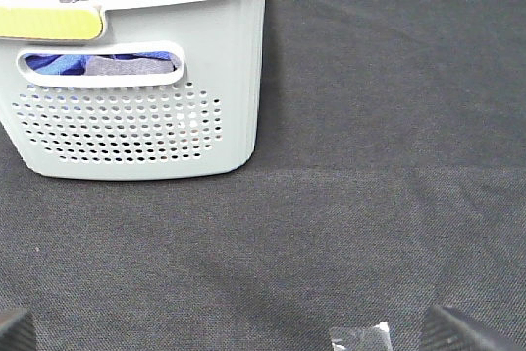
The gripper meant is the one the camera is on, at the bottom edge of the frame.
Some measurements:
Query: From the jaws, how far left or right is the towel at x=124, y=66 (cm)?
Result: Best guess: 7.7 cm to the left.
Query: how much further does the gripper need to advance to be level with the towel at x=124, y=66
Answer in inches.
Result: Estimated 11.6 in.
